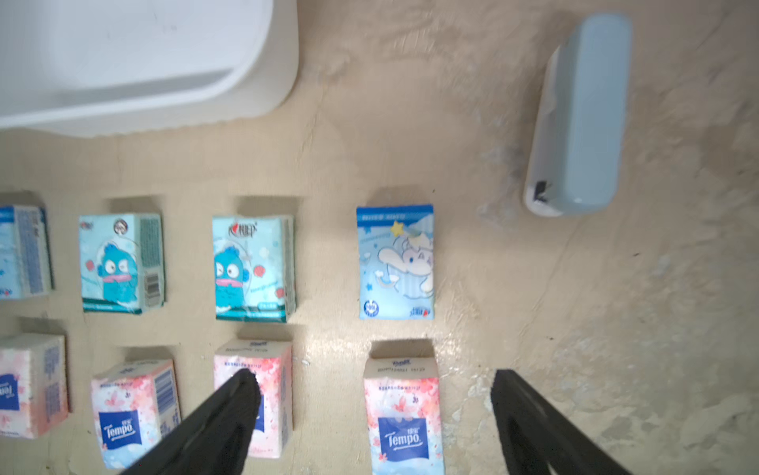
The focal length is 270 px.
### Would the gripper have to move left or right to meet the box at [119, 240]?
Left

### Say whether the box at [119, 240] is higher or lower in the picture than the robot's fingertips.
Higher

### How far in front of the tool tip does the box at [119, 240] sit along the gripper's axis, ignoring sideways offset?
Approx. 11.7 centimeters

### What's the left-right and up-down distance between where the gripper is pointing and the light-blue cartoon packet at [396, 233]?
1.3 centimeters to the right and 0.9 centimeters up

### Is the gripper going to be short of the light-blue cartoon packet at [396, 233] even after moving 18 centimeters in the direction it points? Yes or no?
No

